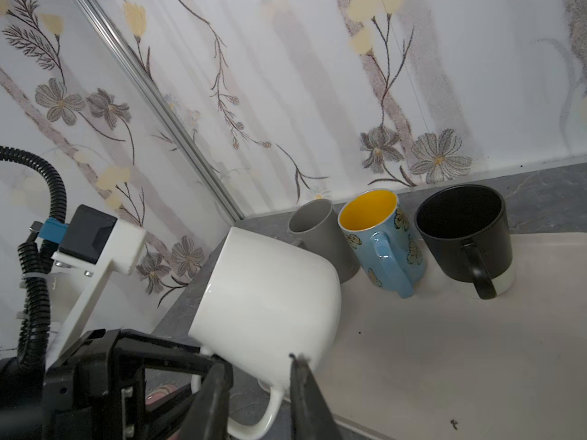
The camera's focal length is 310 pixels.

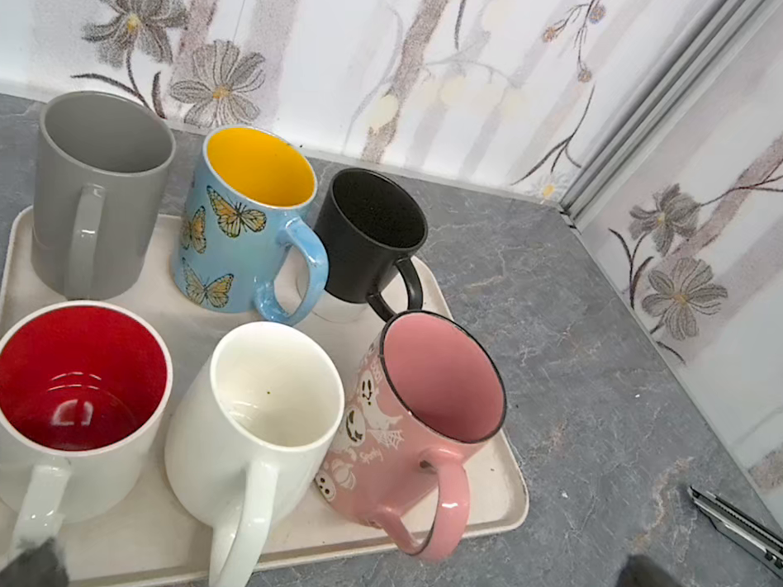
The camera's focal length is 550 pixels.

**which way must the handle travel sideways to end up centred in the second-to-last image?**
left

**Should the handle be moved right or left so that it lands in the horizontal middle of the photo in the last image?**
right

